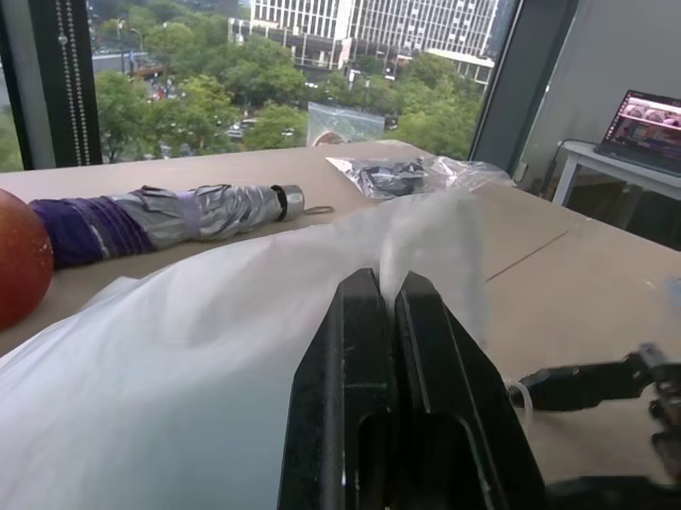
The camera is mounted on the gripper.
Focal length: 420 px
The camera depth at the spot at (571, 390) is 9.4 in.
The distance from the camera to the spot at (243, 202) is 14.3 in.
Relative to the camera, the spot at (260, 325) sits at a depth of 4.1 in.
Looking through the camera, the spot at (585, 383) is about 9.2 in away.
